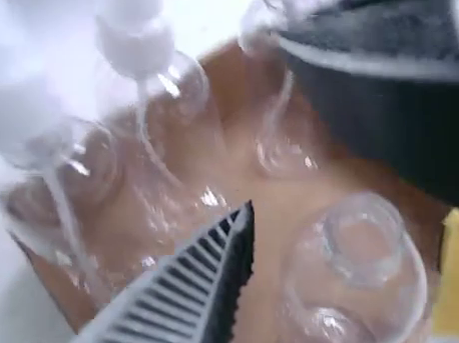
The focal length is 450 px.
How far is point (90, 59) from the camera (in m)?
0.308
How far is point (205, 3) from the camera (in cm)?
34.8
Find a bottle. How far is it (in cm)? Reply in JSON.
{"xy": [354, 279], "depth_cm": 21.7}
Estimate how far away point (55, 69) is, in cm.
30.3
